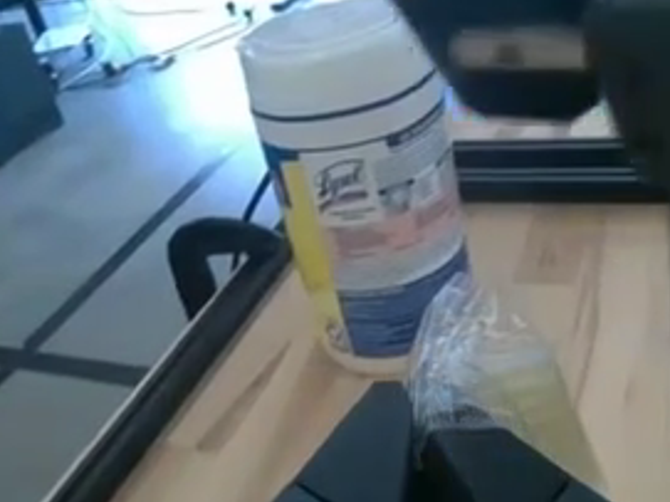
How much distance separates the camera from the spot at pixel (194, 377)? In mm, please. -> 538 mm
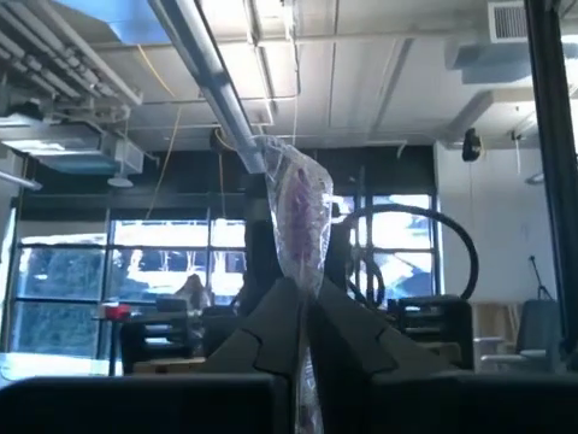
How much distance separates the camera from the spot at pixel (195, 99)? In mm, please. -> 3981 mm
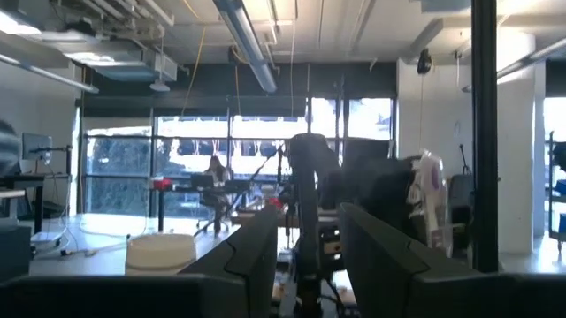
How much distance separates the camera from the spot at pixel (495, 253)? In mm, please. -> 568 mm
